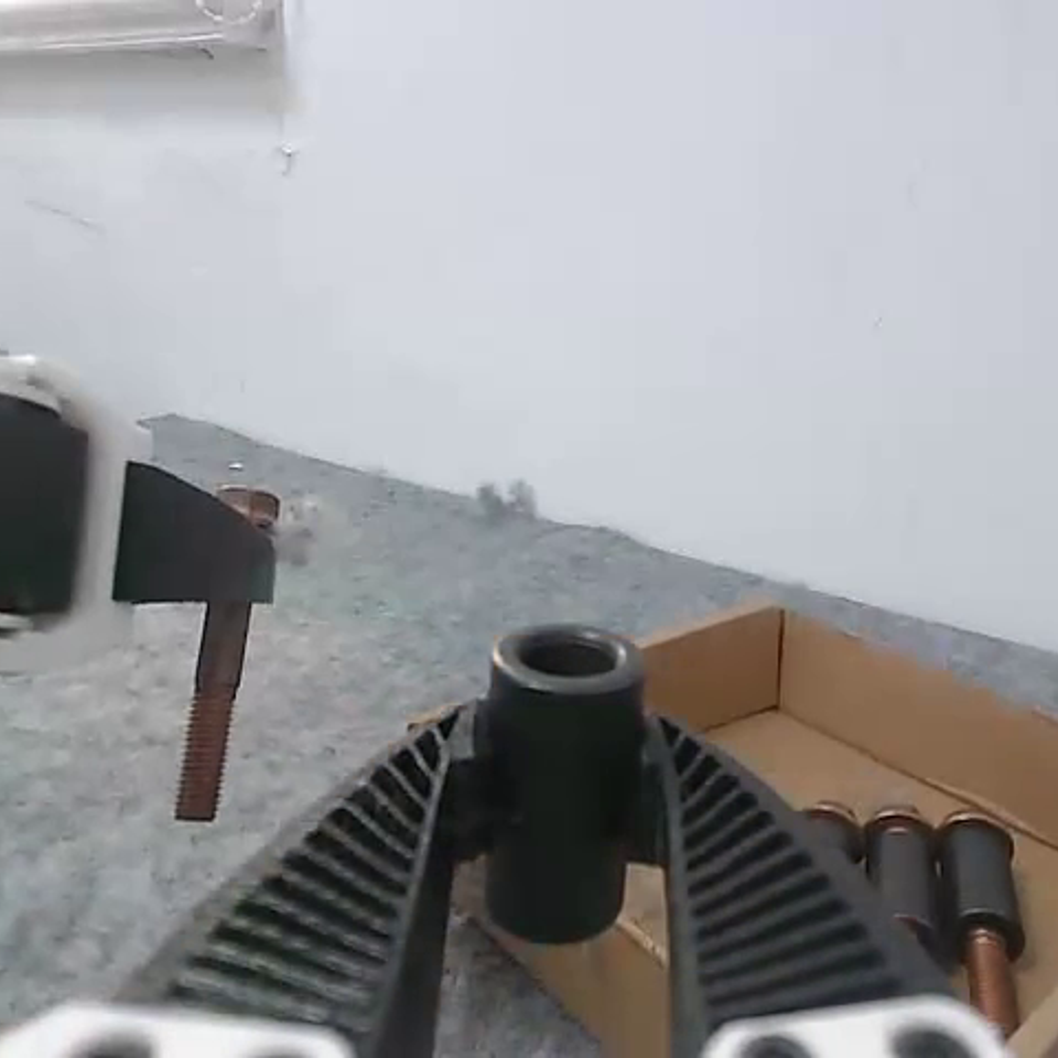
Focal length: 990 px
How wide do my fingers need to spread to hold the black sleeve at <560, 772>? A rough figure will do.
Answer: 18 millimetres
Along whichever side is longest, how long is the black sleeve at <560, 772>? A rough figure will do.
Answer: 38 millimetres
Find the distance between the black sleeve at <560, 772> and the camera. A rough figure will do.
Answer: 111 millimetres
